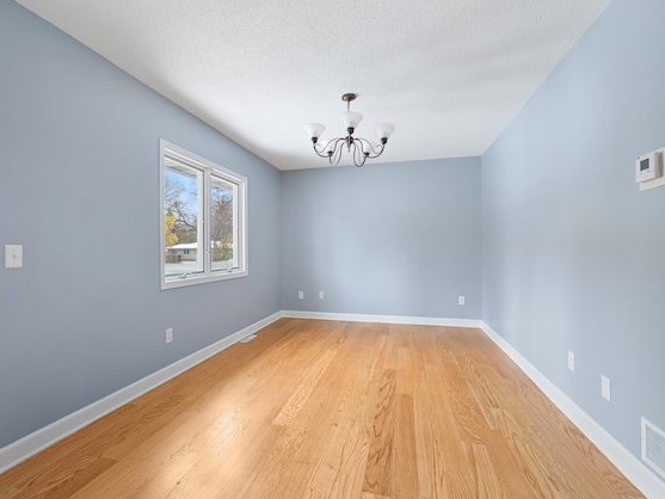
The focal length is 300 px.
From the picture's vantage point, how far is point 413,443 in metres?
1.78

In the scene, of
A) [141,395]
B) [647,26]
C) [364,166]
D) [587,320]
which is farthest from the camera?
[364,166]

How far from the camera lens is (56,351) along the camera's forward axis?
5.66ft

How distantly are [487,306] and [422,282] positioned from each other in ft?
3.00

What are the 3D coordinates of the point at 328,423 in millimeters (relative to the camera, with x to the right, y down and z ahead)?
(-29, 1136, 1969)

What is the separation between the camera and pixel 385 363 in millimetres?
3047

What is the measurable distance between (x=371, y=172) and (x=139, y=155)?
332cm

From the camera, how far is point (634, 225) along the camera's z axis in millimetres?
1545

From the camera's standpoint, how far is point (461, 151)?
4.25 metres

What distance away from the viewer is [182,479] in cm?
145

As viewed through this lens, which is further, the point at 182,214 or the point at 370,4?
the point at 182,214

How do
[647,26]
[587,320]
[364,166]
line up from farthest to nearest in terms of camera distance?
[364,166]
[587,320]
[647,26]

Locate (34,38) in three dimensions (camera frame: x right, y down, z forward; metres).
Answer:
(-1.69, -1.19, 1.64)

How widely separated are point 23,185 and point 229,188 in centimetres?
234

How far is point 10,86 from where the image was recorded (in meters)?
1.52

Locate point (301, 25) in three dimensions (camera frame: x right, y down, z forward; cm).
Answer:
(-19, -133, 180)

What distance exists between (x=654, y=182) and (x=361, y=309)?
3.81 metres

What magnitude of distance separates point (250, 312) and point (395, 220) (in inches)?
101

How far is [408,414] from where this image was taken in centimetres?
210

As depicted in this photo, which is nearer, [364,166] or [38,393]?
[38,393]

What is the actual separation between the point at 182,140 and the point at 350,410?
108 inches

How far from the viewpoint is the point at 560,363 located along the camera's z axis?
225 centimetres

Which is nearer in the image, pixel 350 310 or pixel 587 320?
pixel 587 320
